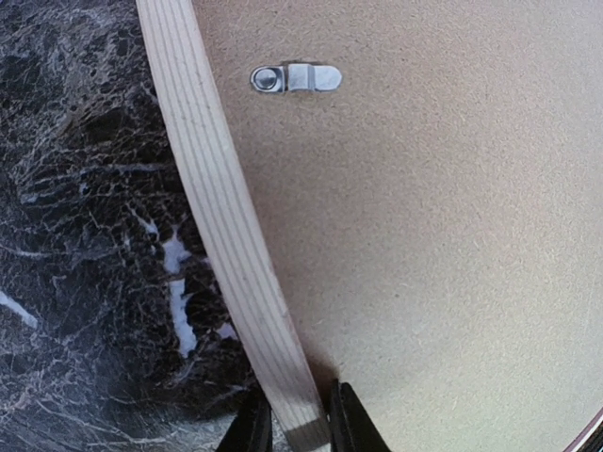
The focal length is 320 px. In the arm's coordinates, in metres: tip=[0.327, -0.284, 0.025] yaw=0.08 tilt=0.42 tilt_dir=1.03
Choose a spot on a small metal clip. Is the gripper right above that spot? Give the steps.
Small metal clip: at (296, 75)
Going straight down, the gripper lands at: (299, 395)
Gap right in the picture ≈ 0.001 m
Gap up in the picture ≈ 0.099 m
Picture right, in the arm's axes = (cos(yaw), sin(yaw)) = (cos(0.08), sin(0.08)) = (0.997, 0.080)
Picture up, in the arm's axes = (-sin(yaw), cos(yaw)) = (-0.080, 0.997)
Move = gap right * picture right + gap up * picture up = 0.001 * (0.997, 0.080) + 0.099 * (-0.080, 0.997) = (-0.007, 0.099) m
New position = tip + move = (0.327, -0.284) + (-0.007, 0.099) = (0.320, -0.185) m
Length of the move = sqrt((-0.007)^2 + 0.099^2) = 0.099 m
Lined up (within 0.02 m)? 0.099 >= 0.02, so no
